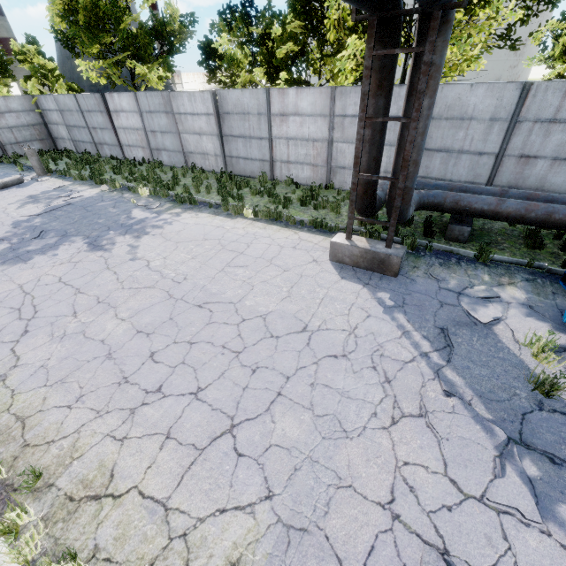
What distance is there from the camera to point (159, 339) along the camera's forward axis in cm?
541

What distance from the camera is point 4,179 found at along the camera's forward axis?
1412cm

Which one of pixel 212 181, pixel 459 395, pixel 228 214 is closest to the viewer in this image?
pixel 459 395

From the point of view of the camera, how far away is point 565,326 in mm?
5344

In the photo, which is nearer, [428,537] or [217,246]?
[428,537]

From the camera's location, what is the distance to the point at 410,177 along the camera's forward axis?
20.5ft

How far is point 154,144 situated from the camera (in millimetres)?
16719

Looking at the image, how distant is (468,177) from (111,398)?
11.8 metres

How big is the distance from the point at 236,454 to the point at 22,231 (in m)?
11.1

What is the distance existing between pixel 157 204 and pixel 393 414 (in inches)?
441

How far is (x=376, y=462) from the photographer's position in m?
3.55

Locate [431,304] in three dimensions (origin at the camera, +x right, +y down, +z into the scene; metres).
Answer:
(3.13, 0.46, 5.98)

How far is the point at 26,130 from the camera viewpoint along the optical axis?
20.7 m

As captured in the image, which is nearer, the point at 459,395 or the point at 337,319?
the point at 459,395

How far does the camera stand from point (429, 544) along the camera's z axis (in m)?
2.92

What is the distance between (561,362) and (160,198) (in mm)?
13281

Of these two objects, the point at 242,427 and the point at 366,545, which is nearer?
the point at 366,545

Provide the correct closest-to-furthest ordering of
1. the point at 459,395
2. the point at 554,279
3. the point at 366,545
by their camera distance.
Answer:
the point at 366,545 < the point at 459,395 < the point at 554,279

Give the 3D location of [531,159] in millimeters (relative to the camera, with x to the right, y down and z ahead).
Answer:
(7587, -3760, 8625)

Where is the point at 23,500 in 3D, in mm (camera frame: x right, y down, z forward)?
(-3069, 2567, 3346)

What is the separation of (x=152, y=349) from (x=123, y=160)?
18.5 metres

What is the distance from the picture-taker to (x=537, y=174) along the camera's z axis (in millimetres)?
8750

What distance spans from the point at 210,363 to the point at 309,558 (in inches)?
114
